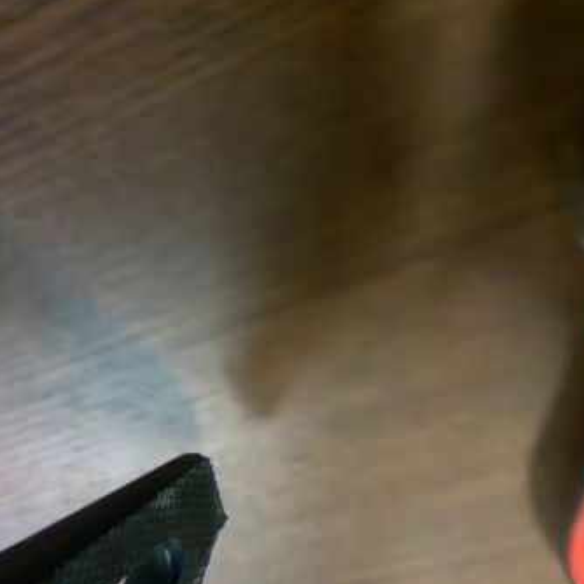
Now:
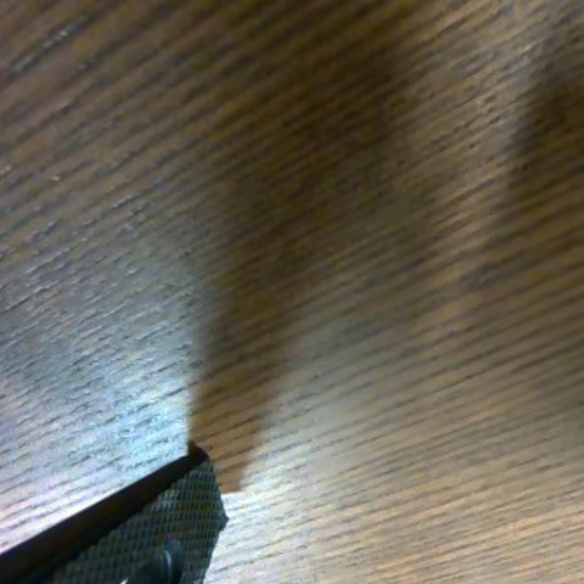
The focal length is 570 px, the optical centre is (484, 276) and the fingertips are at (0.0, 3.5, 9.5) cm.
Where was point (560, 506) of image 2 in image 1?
[497, 471]
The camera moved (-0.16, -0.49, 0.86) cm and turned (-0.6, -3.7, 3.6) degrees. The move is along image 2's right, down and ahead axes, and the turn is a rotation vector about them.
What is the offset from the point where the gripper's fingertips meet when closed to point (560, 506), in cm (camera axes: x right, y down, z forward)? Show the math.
Match in image 1: (497, 471)
Lens distortion: small
Corrected for the turn = (497, 471) rotated by (0.6, 3.7, -3.6) degrees = (546, 463)
Disparity in y = 463 - 506 = -43 px
Pixels from centre = 463 - 276 = 187 px
Depth = (focal length * move down - pixels from centre * move ahead) / disparity = (570 * (-0.49) - 187 * 0.86) / (-43) = (-279.3 - 160.82) / (-43) = -440.12 / (-43) = 10.2 cm
Right of the camera = (x - centre x) * depth / focal length = (560 - 484) * 10.2 / 570 = 1.4 cm
Down from the camera = (y - centre y) * depth / focal length = (506 - 276) * 10.2 / 570 = 4.1 cm
Offset = (right, down, depth) - fingertips = (1.4, 4.1, 10.2) - (0.0, 3.5, 9.5) = (1.4, 0.6, 0.7) cm
If I closed now, would that point be between the fingertips? yes
